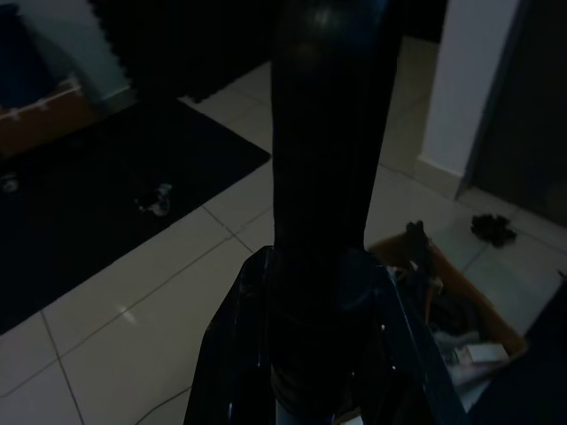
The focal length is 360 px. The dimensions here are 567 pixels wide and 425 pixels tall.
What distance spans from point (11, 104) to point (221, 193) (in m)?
0.81

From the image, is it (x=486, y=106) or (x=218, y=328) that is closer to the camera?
(x=218, y=328)

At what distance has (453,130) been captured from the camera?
904mm

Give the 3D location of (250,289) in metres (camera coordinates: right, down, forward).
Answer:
(-0.008, 0.016, 0.077)

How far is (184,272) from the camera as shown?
0.96 metres

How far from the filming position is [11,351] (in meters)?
0.87

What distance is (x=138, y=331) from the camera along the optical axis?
86.4 centimetres

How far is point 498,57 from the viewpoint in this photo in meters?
0.74

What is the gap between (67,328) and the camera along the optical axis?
89.4 cm

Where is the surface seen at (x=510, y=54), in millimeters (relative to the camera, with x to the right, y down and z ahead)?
(491, -355, 762)

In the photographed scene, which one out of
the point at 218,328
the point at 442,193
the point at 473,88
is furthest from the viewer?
the point at 442,193

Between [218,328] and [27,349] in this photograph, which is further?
[27,349]

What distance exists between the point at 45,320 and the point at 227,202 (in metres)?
0.59

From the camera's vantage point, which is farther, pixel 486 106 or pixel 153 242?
pixel 153 242

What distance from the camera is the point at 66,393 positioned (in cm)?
79.1

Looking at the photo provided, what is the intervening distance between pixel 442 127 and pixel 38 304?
1.20 metres

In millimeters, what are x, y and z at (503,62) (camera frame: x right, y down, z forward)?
(475, -337, 760)

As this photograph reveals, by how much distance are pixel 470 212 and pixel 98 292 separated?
105.8 centimetres

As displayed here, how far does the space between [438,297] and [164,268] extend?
2.323 feet

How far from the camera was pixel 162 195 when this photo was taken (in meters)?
1.10

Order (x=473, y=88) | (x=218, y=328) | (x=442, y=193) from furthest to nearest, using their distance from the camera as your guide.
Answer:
(x=442, y=193) → (x=473, y=88) → (x=218, y=328)

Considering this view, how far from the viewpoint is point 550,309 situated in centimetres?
76.7

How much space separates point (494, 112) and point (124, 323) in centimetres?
107.2
